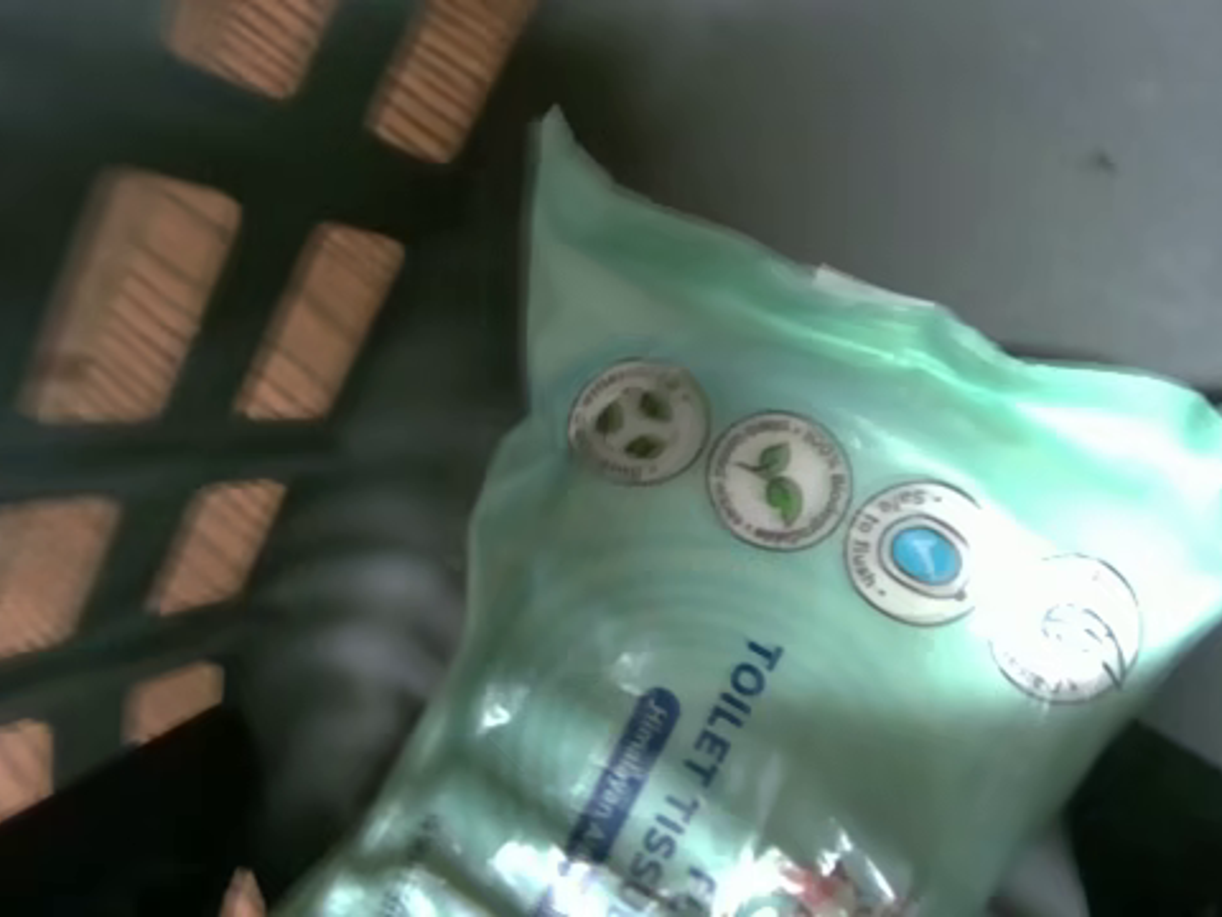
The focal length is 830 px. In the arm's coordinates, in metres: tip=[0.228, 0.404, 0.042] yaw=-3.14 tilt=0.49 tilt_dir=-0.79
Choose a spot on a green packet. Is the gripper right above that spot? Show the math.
Green packet: pixel (866, 546)
Going straight down, the gripper lands at: (644, 754)
Offset right in the image ≈ 0.024 m
Offset up in the image ≈ 0.026 m
Image right, in the arm's axes = (cos(yaw), sin(yaw)) = (cos(-3.14), sin(-3.14)) = (-1.000, -0.002)
Image up, in the arm's axes = (-sin(yaw), cos(yaw)) = (0.002, -1.000)
Move = offset right · image right + offset up · image up = 0.024 · (-1.000, -0.002) + 0.026 · (0.002, -1.000) = (-0.024, -0.026) m
New position = tip + move = (0.228, 0.404) + (-0.024, -0.026) = (0.204, 0.378) m
Length of the move = √((-0.024)² + (-0.026)²) = 0.035 m
Lined up (within 0.02 m)? 0.035 ≥ 0.02, so no
